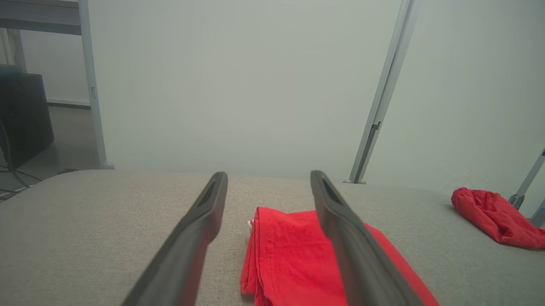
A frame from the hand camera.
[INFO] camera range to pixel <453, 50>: 74 centimeters
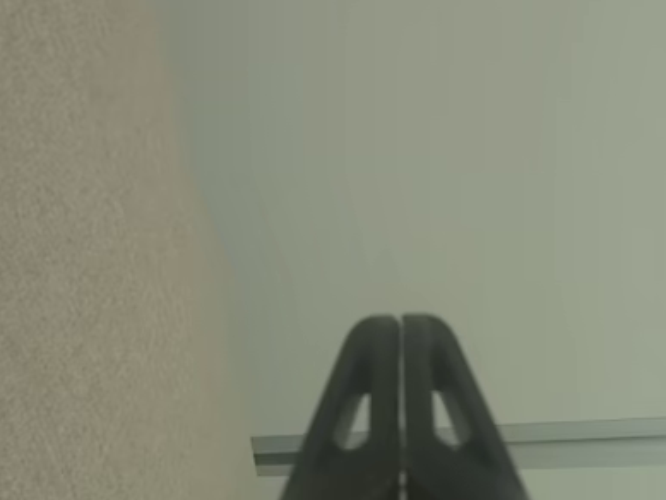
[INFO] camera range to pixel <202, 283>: 48 centimeters
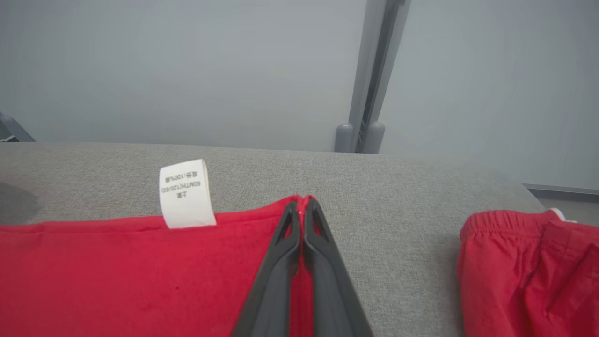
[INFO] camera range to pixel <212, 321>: 15 centimeters
